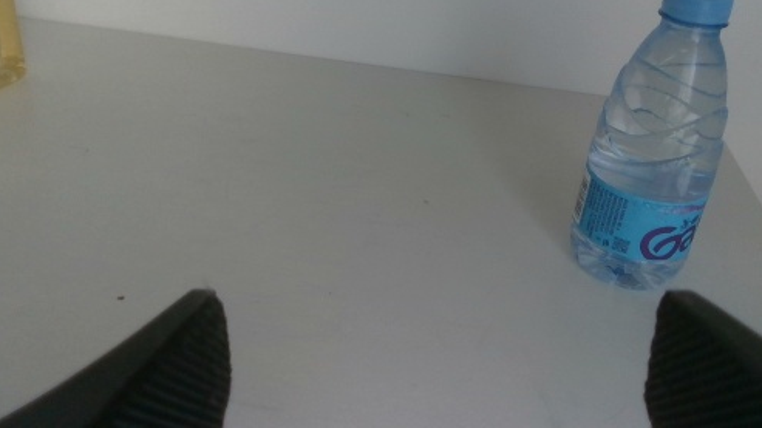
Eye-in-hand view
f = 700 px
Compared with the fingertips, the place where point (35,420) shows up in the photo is lower.
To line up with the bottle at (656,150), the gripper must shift right.
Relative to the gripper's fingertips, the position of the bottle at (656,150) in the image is higher.
